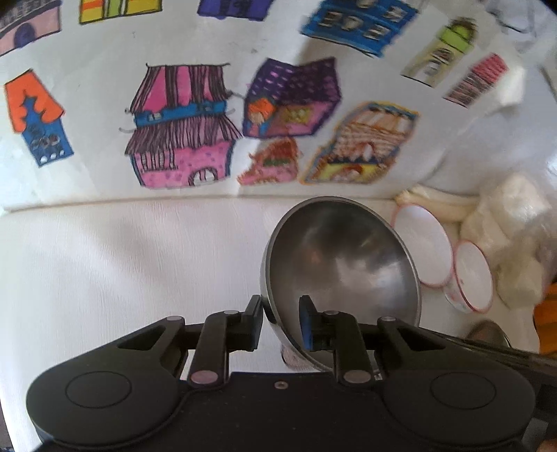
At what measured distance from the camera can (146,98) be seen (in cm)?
11.6

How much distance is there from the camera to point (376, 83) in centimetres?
13.7

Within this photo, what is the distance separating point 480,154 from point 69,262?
0.428 metres

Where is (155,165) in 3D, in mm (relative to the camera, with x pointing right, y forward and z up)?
(-91, 168, 53)

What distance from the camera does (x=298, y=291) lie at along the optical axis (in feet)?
0.535

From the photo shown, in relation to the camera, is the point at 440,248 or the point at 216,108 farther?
the point at 440,248

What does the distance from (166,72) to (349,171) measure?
0.170m

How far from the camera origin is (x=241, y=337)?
9.5 cm

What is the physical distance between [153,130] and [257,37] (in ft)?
0.278

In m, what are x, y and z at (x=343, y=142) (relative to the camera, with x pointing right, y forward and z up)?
(0.048, 0.189, 0.075)

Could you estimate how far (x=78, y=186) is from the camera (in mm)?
158

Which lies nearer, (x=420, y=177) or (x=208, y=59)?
(x=208, y=59)

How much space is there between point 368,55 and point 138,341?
17.7 centimetres

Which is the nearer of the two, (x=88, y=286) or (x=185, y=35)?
(x=185, y=35)

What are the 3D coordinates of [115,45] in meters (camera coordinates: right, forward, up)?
(-0.079, 0.078, 0.092)

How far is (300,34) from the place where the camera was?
10.0cm

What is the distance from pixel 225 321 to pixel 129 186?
150mm

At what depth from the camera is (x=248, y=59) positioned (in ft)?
0.362

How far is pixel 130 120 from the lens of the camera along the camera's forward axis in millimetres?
125

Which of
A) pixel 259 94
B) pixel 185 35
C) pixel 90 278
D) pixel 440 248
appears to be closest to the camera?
pixel 185 35

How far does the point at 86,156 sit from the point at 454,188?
40.6 cm

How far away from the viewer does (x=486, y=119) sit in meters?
0.173

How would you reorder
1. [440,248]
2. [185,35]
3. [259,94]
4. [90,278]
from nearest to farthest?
1. [185,35]
2. [259,94]
3. [90,278]
4. [440,248]
